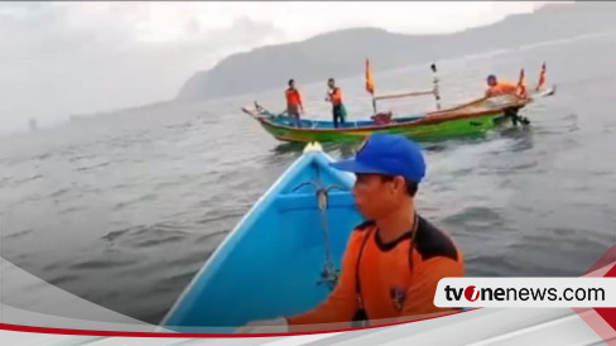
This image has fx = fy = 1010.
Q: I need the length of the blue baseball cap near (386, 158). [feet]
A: 0.9 ft
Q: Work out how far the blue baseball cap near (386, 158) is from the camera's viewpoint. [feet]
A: 9.3 ft
